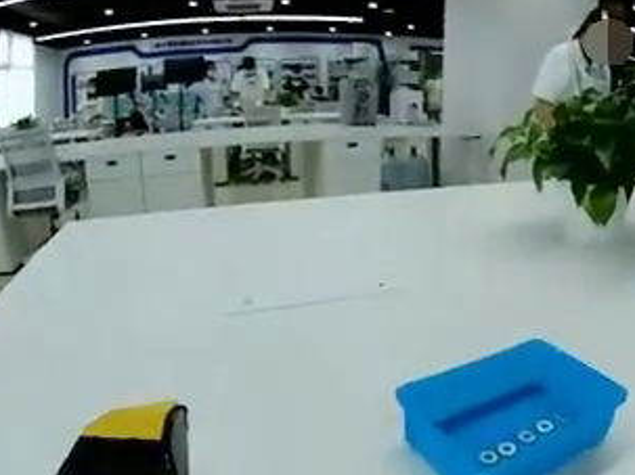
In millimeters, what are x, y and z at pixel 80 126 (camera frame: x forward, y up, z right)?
(4763, 1227, -2994)

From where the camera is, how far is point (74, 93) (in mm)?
5698

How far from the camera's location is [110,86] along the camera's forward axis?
4.512 m

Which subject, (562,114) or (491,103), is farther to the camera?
(491,103)

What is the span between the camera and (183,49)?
550.5 centimetres

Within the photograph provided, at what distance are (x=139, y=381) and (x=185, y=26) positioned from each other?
5.972m

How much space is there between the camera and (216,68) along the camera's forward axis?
18.194 feet

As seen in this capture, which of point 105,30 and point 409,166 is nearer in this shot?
point 409,166

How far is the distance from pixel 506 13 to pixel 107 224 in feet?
9.103

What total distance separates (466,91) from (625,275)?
9.578 ft

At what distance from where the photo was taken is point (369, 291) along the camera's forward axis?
646 mm

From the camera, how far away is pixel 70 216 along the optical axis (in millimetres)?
2473

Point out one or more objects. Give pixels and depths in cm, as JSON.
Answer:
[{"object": "container", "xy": [508, 421], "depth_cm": 35.0}]

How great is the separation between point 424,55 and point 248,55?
232.3 centimetres

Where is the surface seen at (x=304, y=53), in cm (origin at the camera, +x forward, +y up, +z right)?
(550.8, 240.3, -25.5)

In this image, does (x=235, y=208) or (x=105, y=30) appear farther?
(x=105, y=30)

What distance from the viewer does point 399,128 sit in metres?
2.958

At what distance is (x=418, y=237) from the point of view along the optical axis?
0.858m
